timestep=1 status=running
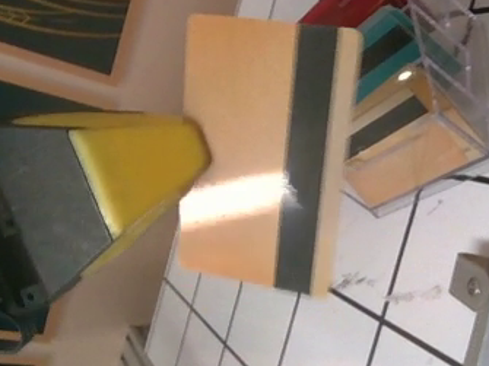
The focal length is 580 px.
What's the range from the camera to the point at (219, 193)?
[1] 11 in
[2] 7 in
[2] 7 in

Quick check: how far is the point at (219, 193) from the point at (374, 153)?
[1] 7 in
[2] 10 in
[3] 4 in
[1] 7 in

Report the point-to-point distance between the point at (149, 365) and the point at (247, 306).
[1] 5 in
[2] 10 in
[2] 10 in

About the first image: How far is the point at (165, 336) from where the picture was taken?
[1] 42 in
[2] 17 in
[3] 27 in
[3] 27 in

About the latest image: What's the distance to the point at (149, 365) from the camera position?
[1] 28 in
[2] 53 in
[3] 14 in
[1] 28 in

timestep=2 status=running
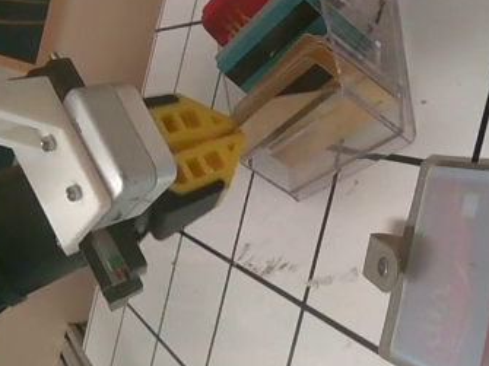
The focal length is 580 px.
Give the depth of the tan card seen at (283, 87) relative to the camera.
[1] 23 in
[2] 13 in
[2] 13 in

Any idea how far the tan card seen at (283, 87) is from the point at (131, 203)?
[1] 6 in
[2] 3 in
[1] 6 in

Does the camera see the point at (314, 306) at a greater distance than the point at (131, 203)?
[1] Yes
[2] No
[1] Yes

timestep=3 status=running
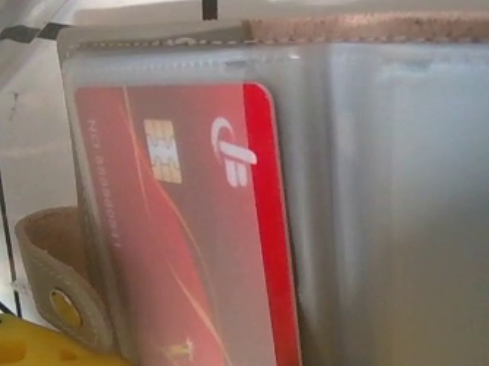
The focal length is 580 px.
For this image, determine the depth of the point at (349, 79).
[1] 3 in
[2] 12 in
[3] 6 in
[1] 3 in

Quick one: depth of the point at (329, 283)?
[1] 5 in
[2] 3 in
[2] 3 in

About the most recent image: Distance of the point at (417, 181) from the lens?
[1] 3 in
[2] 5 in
[1] 3 in

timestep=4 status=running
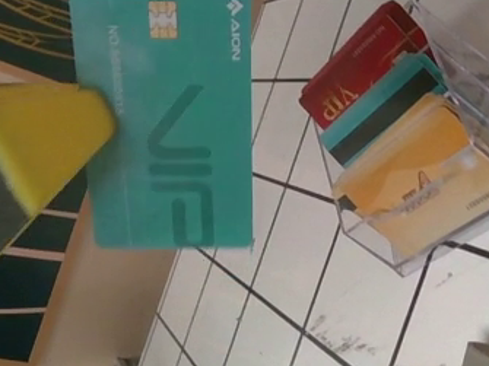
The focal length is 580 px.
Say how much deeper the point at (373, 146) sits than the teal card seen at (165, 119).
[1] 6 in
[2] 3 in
[1] 6 in

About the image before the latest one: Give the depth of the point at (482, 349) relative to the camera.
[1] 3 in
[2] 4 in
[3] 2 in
[1] 3 in

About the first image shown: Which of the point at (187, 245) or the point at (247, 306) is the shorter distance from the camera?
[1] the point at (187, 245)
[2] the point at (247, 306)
[1] the point at (187, 245)

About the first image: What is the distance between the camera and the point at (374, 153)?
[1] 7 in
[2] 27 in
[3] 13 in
[3] 13 in

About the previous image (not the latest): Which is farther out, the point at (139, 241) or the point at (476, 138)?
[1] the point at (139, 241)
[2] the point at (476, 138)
[1] the point at (139, 241)

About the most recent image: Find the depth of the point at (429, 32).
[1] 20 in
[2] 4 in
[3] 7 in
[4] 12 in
[4] 12 in

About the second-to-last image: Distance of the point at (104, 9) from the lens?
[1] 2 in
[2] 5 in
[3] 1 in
[2] 5 in

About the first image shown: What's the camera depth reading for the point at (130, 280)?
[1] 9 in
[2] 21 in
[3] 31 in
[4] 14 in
[3] 31 in

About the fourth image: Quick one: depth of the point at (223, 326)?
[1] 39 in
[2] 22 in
[2] 22 in

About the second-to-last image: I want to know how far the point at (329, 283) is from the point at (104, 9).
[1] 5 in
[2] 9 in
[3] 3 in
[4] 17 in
[3] 3 in

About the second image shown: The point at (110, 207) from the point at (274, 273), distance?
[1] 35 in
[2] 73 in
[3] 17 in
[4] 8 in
[4] 8 in

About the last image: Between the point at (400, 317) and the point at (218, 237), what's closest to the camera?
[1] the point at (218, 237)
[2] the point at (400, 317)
[1] the point at (218, 237)

